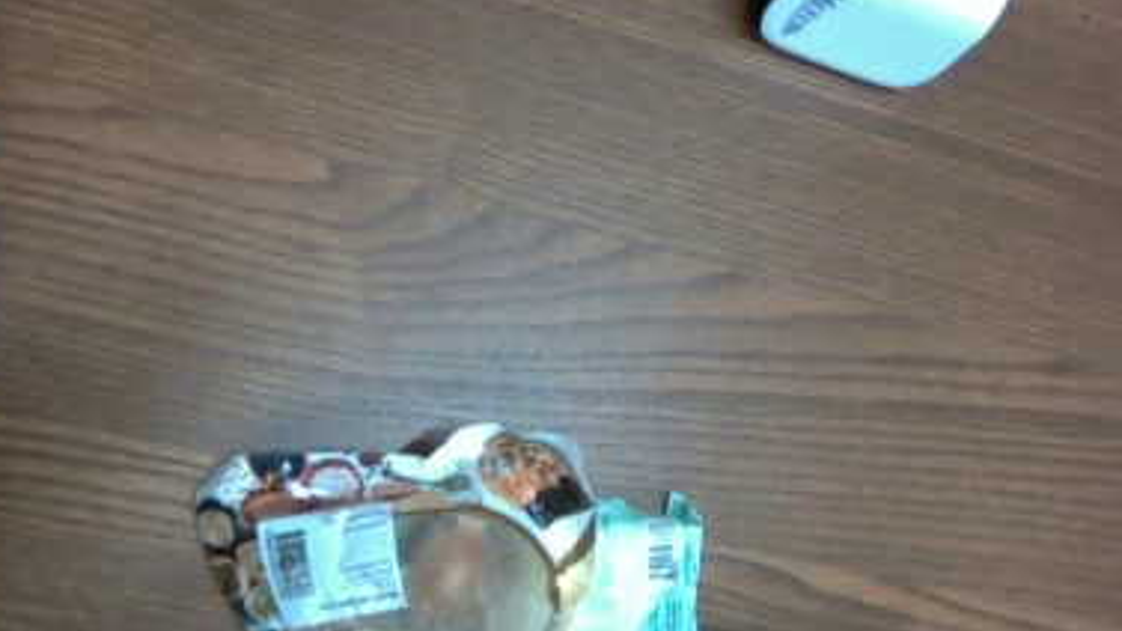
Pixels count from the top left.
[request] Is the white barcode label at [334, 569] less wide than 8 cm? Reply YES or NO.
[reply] YES
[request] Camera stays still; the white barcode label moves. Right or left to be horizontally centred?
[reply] right
